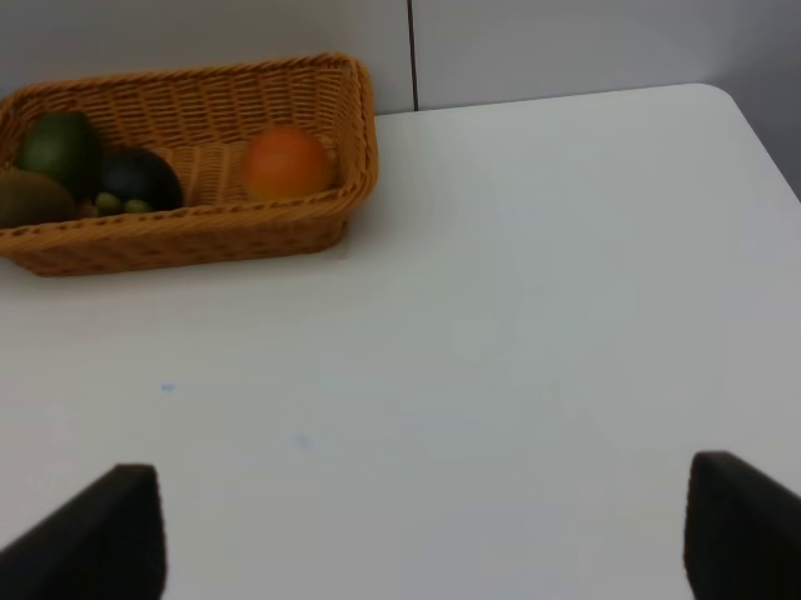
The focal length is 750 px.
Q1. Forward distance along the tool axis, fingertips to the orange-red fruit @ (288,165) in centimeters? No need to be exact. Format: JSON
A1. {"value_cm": 44}

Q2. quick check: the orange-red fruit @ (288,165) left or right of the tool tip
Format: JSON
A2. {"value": "left"}

